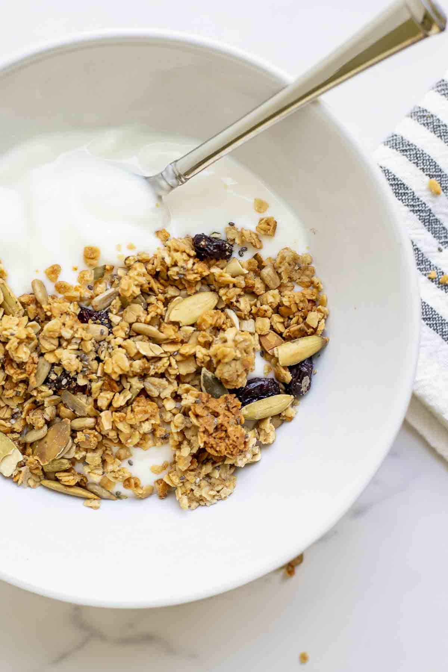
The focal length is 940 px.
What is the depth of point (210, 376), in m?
0.290
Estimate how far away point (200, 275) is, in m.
0.293
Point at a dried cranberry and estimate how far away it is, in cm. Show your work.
Location: (257, 389)
Edges: (235, 395), (278, 384)
Span in pixels = √((278 - 235)² + (395 - 384)²) = 44 px
True span ≈ 1.4 cm
Distance from the camera = focal length · true span / span in pixels = 940 · 1.4 / 44 = 29.9 cm
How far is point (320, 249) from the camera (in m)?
0.307
